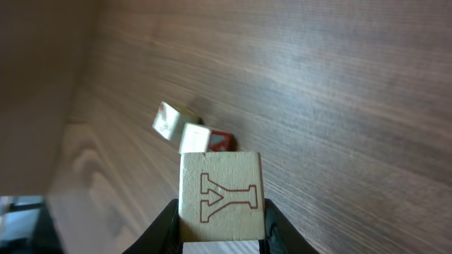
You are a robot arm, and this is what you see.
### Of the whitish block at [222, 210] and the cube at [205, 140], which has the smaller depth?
The whitish block, it seems.

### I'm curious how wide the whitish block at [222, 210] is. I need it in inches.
I'd say 1.2 in.

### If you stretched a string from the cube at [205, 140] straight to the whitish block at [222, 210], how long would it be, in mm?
roughly 113 mm

